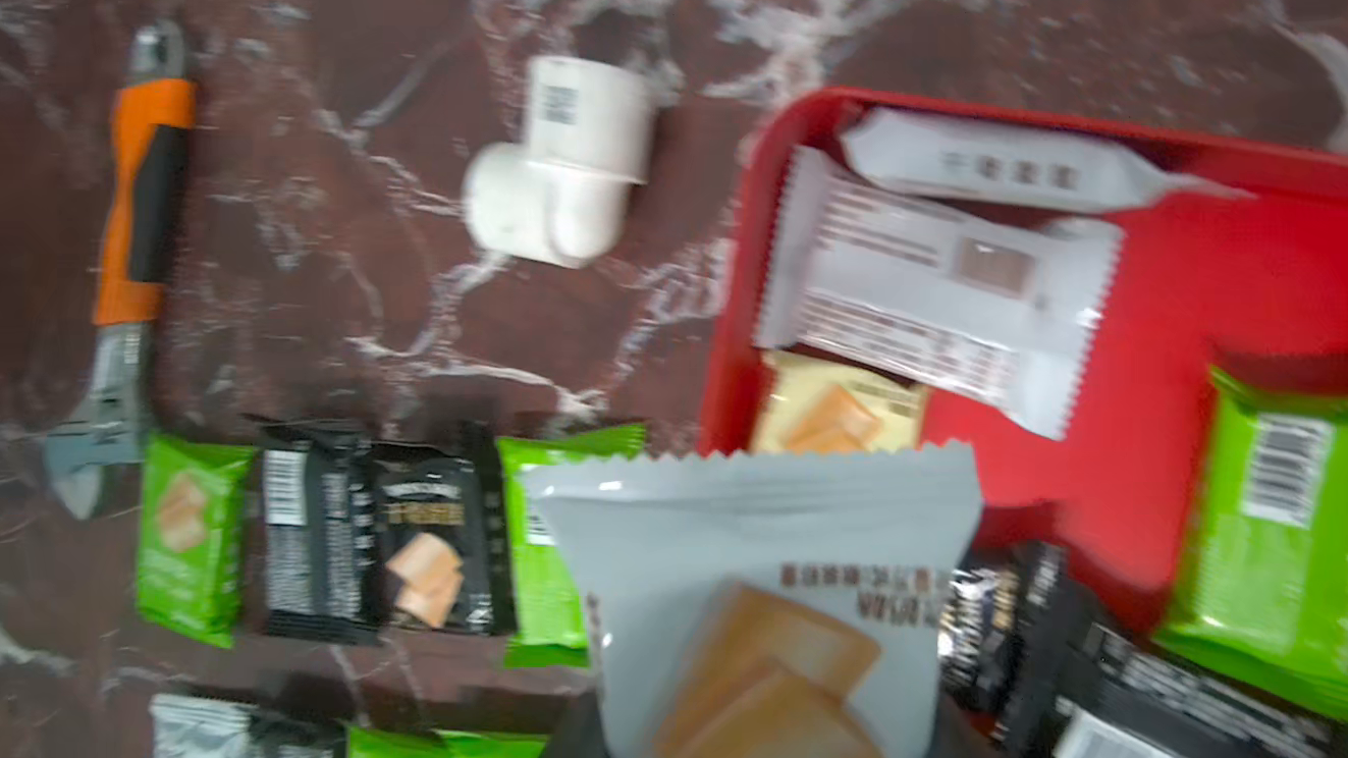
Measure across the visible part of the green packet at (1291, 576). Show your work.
Actual span ~ 7.4 cm
Edges: (1268, 691), (1330, 395)
Span in the image = sqrt((1330 - 1268)**2 + (691 - 395)**2) = 302 px
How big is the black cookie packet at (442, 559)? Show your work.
Actual span ~ 6.4 cm
Edges: (431, 445), (450, 631)
Span in the image = sqrt((450 - 431)**2 + (631 - 445)**2) = 187 px
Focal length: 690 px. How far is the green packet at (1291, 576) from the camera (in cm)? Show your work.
Depth = focal length * actual span / span in the image = 690 * 7.4 / 302 = 16.9 cm
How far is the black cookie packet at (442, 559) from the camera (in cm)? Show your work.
Depth = focal length * actual span / span in the image = 690 * 6.4 / 187 = 23.6 cm
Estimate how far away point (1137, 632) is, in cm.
20.0
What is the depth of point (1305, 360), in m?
0.18
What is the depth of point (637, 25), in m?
0.23
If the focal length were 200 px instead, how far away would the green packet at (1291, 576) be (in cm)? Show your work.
Depth = focal length * actual span / span in the image = 200 * 7.4 / 302 = 4.9 cm
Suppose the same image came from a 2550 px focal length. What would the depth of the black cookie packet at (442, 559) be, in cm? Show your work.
Depth = focal length * actual span / span in the image = 2550 * 6.4 / 187 = 87.3 cm
